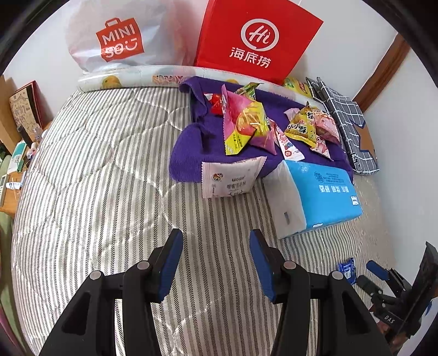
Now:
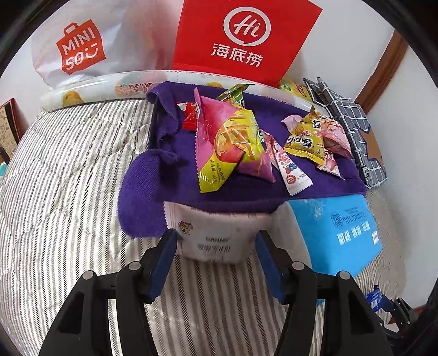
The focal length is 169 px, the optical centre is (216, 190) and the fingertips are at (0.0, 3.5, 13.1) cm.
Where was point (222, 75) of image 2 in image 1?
[236, 73]
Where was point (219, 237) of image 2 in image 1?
[239, 177]
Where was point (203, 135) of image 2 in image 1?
[228, 117]
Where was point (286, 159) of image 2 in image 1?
[285, 139]
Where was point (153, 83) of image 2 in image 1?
[184, 76]
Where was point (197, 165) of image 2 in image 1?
[224, 136]
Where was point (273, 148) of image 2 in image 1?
[276, 131]
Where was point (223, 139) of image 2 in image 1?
[242, 120]
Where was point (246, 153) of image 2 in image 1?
[257, 130]
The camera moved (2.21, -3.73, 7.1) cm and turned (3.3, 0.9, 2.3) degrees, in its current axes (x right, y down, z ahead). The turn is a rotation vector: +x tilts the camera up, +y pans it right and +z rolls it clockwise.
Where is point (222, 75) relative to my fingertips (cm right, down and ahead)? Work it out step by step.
Match in image 1: (236, 73)
Lens distortion: too large to triangulate
Depth ≈ 23.0 cm
Right of the camera ≈ 0.9 cm
Down from the camera ≈ -18.8 cm
From the fingertips = (right, down, depth) - fingertips = (0.9, -18.8, 23.0) - (0.0, 3.5, 13.1) = (0.9, -22.3, 9.9) cm
Between the fingers? no
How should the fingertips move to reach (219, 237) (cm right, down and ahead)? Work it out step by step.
Match in image 1: (239, 177)
Lens distortion: small
Without the rotation = (239, 177) rotated by (-3.3, -0.9, -2.3) degrees = (236, 186)
Parallax in y = 186 - 237 = -51 px
Pixels from centre = 186 - 190 = -4 px
Depth = (focal length · move down - pixels from centre · move ahead) / parallax = (169 · (-3.73) - (-4) · 7.1) / (-51) = (-630.37 - (-28.4)) / (-51) = -601.97 / (-51) = 11.8 cm
Right of the camera = (x - centre x) · depth / focal length = (219 - 216) · 11.8 / 169 = 0.2 cm
Down from the camera = (y - centre y) · depth / focal length = (237 - 190) · 11.8 / 169 = 3.3 cm
From the fingertips = (right, down, depth) - fingertips = (0.2, 3.3, 11.8) - (0.0, 3.5, 13.1) = (0.2, -0.2, -1.3) cm
Between the fingers? yes
